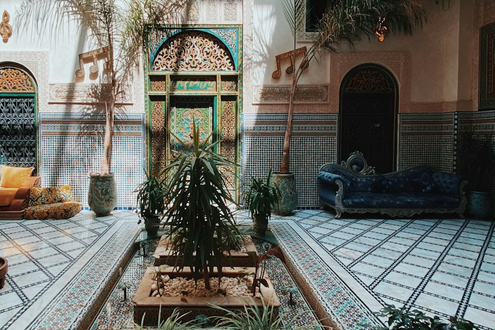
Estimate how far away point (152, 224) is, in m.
4.410
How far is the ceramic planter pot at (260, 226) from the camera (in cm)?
444.9
